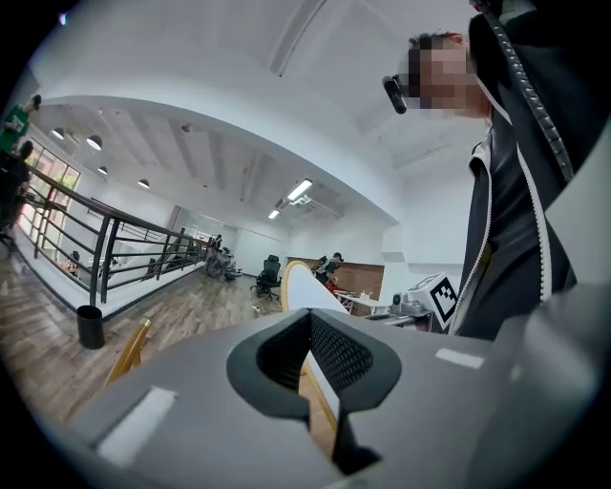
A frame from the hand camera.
| nearer of the spot at x=247, y=269 and the spot at x=267, y=261 | The spot at x=267, y=261 |
| far object the spot at x=208, y=166 vs the spot at x=213, y=211 | The spot at x=213, y=211 |
| distance from camera to the spot at x=219, y=173 | 431 centimeters |
| camera depth of the spot at x=226, y=144 | 306 centimeters |
| line length the spot at x=267, y=261 to the spot at x=226, y=144 | 341 centimeters |
